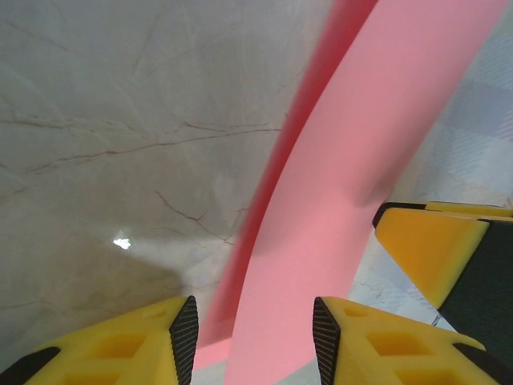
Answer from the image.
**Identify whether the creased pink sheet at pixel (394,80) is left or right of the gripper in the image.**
right

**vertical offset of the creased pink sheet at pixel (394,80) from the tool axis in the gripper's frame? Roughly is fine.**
up 6 cm

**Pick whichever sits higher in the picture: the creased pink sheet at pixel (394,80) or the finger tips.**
the creased pink sheet at pixel (394,80)

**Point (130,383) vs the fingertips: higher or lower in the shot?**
lower

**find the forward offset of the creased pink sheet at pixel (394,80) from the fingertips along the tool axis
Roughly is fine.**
6 cm

